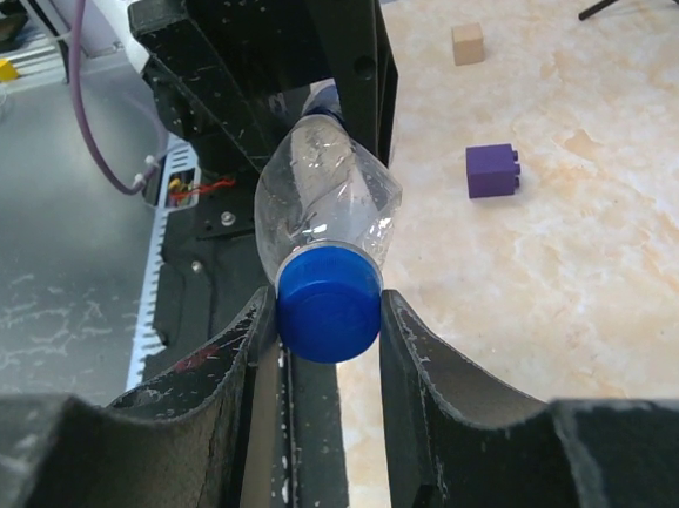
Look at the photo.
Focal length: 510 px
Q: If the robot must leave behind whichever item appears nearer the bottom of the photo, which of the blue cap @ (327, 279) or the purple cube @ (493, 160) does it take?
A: The purple cube.
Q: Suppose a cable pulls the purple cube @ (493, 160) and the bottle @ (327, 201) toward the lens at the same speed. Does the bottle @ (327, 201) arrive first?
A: Yes.
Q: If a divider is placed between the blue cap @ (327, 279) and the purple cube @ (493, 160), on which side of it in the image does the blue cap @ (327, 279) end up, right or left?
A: Left.
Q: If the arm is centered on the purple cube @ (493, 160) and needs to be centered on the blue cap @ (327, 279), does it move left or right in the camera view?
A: Left.
